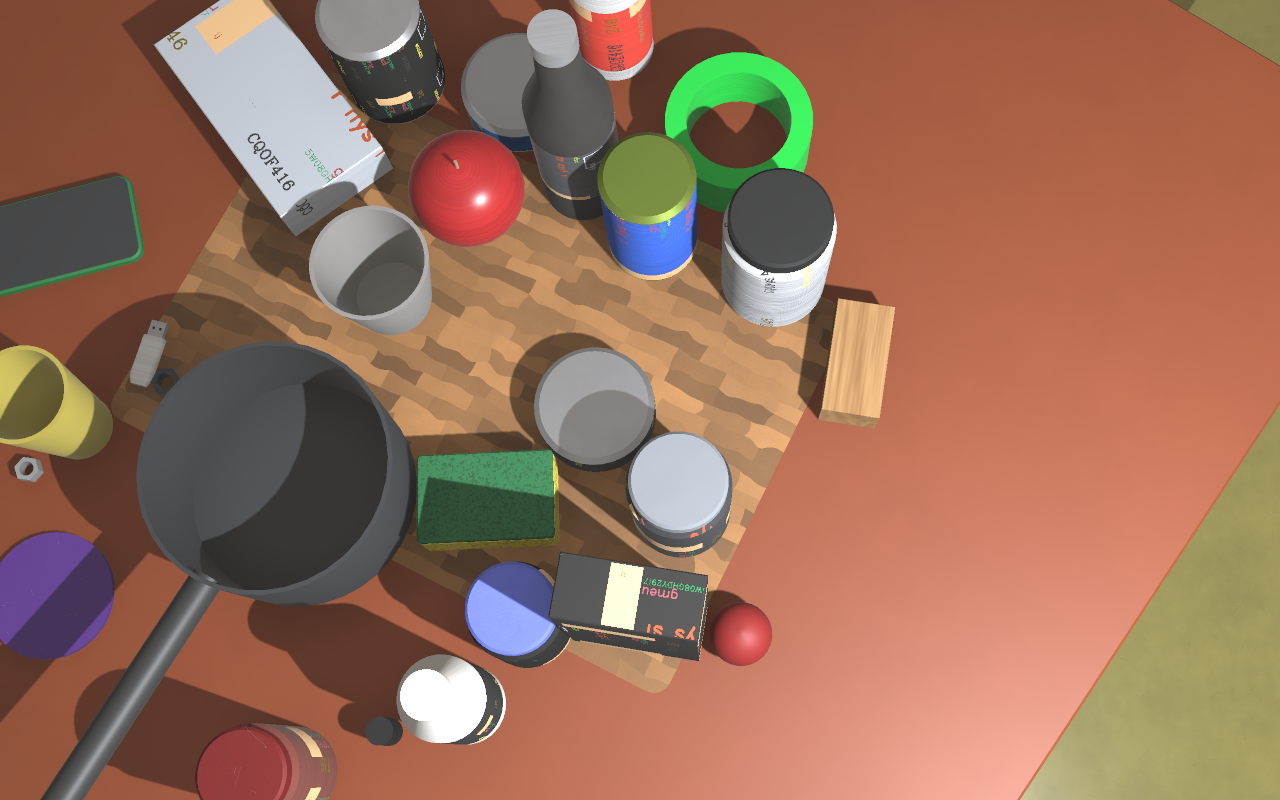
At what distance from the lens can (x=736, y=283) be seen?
0.982 meters

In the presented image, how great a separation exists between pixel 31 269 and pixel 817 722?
2.189ft

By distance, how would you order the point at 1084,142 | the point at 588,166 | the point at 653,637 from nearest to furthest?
the point at 653,637, the point at 588,166, the point at 1084,142

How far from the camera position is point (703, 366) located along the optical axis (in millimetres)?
1038

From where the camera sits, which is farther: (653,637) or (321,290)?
(321,290)

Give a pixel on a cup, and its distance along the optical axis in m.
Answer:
(40, 403), 1.028 m

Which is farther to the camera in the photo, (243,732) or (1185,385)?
(1185,385)

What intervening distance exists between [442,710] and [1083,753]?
103.8cm

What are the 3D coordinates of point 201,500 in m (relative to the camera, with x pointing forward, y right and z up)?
(1.027, -0.315, -0.072)

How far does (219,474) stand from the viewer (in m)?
1.031

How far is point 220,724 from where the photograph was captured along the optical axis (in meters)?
0.992

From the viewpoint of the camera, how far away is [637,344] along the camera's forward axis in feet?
3.427

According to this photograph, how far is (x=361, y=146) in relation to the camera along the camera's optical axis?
3.441 ft

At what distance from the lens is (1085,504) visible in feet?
3.285

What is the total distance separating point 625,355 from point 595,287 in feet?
0.240

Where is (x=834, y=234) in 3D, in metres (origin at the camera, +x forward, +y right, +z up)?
(0.944, 0.129, 0.109)

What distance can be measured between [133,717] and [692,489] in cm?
37.8

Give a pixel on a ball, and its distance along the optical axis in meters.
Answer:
(740,634), 0.948 meters

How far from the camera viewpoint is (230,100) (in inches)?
41.85
